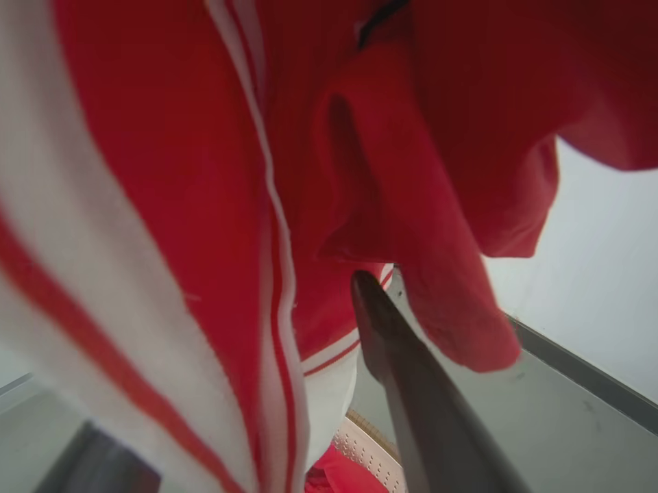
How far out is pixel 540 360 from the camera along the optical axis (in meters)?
0.64

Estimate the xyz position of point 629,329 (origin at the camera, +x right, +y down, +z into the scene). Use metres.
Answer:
(0.430, 0.118, 0.493)

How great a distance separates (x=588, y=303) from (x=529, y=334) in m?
0.13

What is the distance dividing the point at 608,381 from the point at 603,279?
181 millimetres

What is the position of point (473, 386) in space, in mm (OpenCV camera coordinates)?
(260, 252, 605)

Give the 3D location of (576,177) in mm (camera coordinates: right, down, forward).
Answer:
(331, -92, 478)

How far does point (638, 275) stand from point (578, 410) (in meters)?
0.25

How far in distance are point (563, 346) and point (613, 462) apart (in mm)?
181

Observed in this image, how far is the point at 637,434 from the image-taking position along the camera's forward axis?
51.4 cm

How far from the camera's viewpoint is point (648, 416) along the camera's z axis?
20.02 inches

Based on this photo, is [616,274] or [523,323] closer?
[616,274]

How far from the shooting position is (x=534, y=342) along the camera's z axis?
62.9 centimetres

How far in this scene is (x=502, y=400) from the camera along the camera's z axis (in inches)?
22.86

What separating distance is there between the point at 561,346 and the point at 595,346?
0.06 meters

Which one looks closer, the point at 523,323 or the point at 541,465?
the point at 541,465

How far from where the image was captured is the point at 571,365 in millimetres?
587

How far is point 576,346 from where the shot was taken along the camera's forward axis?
57.0cm

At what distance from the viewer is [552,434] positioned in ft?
1.73

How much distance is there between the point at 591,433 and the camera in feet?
1.72

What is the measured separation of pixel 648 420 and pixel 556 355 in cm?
15.1
